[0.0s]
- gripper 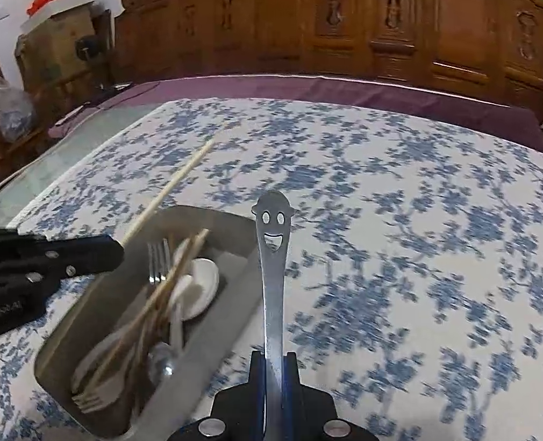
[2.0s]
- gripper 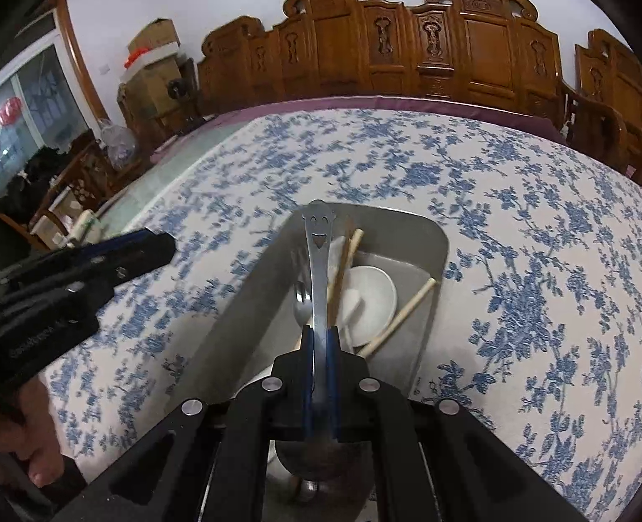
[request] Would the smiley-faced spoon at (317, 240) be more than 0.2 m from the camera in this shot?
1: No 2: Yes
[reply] 1
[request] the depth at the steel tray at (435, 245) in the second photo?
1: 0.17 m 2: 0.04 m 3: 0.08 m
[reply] 1
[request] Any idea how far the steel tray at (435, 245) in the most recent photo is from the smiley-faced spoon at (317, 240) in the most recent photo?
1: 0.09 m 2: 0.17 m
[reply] 1
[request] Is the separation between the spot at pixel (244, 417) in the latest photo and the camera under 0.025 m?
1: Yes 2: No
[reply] 2
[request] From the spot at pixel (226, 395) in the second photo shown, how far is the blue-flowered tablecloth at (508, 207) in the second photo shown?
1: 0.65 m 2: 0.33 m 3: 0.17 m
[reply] 2
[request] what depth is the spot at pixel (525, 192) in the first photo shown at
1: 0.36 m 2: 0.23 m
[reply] 1
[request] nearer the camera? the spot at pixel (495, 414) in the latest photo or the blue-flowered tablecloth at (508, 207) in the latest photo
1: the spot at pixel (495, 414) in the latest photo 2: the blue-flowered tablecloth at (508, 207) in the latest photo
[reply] 1
